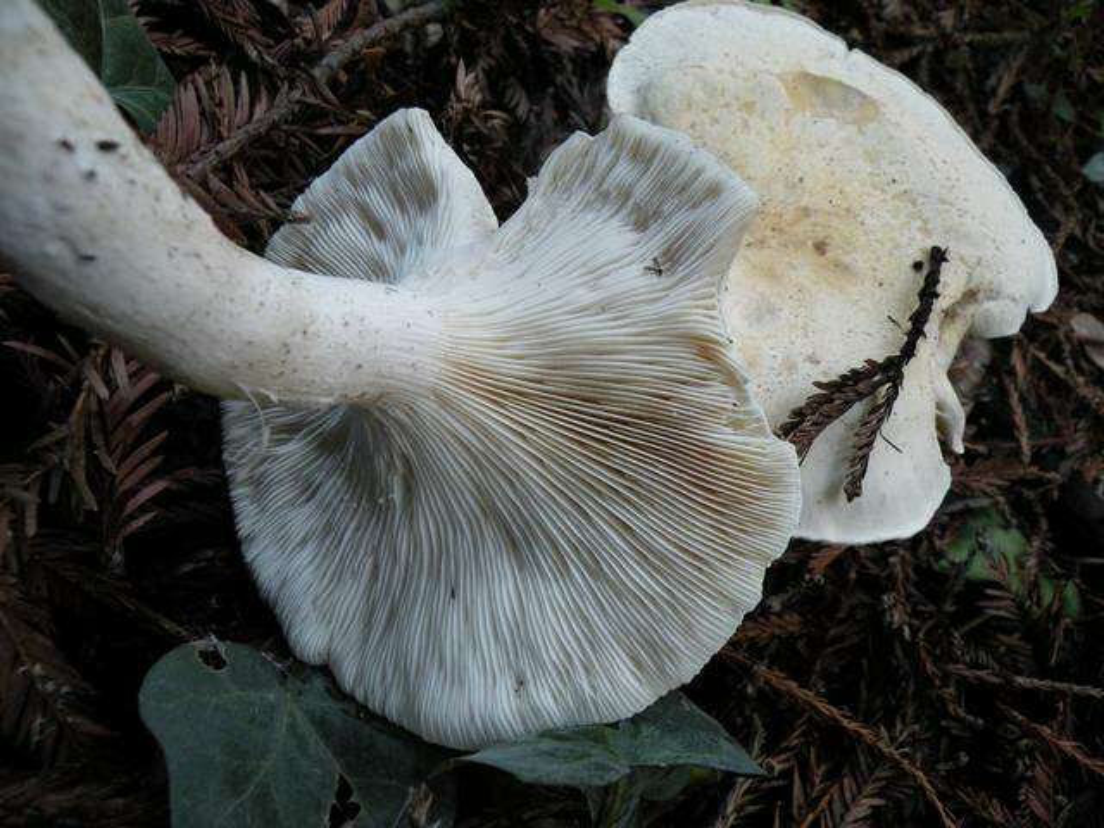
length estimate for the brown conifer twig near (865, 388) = 0.048 meters
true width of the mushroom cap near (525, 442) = 0.110 meters
